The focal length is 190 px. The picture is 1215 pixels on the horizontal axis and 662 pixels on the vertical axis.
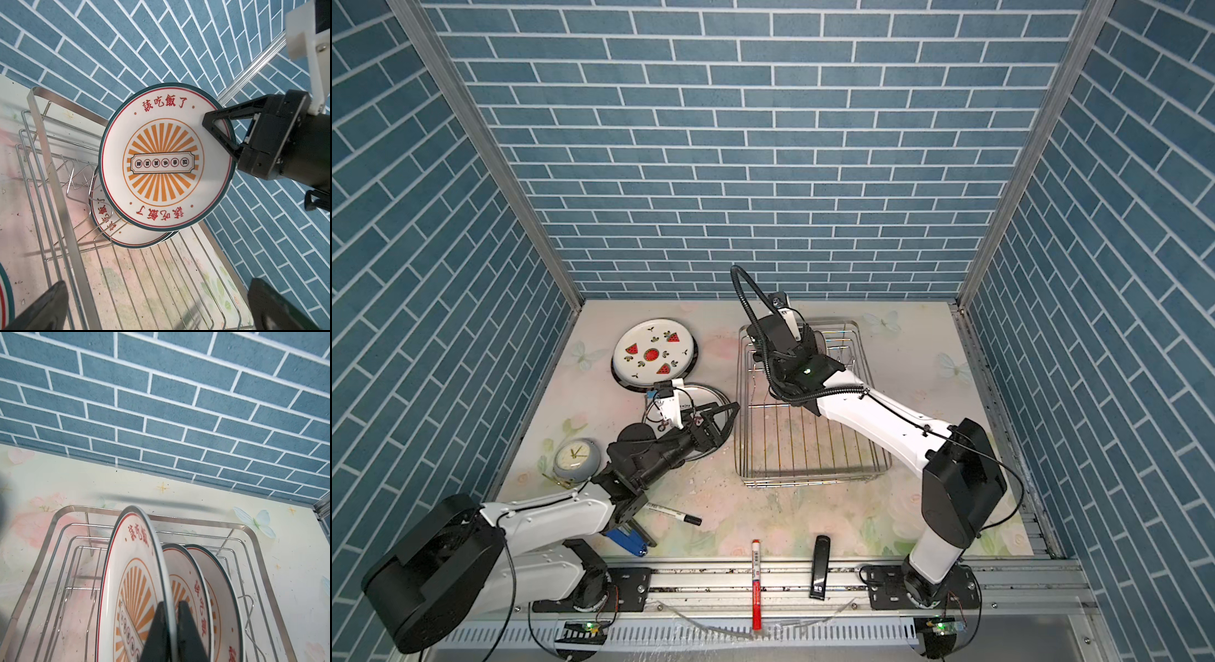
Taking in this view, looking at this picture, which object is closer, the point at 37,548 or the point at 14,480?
the point at 37,548

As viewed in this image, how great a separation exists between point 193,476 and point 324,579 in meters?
0.387

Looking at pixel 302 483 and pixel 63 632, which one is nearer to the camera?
pixel 63 632

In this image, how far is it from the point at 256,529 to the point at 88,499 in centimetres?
40.6

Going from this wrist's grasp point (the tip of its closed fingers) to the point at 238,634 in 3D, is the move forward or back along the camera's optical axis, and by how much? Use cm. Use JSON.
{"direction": "forward", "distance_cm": 6.1}

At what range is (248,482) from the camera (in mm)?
537

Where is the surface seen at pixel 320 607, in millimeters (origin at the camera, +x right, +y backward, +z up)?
(326, -368, -216)

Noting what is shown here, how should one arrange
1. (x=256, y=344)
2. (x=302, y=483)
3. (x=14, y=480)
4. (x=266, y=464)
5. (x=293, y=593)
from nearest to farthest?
1. (x=256, y=344)
2. (x=293, y=593)
3. (x=14, y=480)
4. (x=266, y=464)
5. (x=302, y=483)

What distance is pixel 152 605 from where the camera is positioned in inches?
4.87

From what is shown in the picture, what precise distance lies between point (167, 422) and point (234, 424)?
0.481 feet

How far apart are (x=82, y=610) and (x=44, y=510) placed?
200 mm

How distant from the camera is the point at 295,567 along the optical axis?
41.3cm

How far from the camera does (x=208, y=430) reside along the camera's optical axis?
42.6 centimetres

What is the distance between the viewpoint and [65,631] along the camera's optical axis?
26.9 centimetres

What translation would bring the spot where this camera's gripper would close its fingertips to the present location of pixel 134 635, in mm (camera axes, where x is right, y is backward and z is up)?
(-26, -54, -50)

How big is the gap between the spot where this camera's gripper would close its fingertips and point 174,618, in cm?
2.0

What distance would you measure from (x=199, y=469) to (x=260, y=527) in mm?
210

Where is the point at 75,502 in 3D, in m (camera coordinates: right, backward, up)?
(-0.188, -0.400, -0.012)

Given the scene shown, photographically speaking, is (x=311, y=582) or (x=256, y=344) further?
(x=311, y=582)

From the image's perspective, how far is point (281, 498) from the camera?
0.577 m

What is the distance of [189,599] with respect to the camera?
0.198 metres

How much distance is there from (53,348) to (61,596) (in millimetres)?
389

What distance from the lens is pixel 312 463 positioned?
0.473 meters

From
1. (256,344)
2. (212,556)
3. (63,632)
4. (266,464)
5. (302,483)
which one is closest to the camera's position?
(212,556)

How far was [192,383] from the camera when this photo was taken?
0.357 m

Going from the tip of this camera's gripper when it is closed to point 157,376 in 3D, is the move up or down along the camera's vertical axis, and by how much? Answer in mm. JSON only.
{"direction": "up", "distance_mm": 262}

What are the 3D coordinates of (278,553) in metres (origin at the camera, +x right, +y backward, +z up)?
(0.271, -0.427, -0.127)
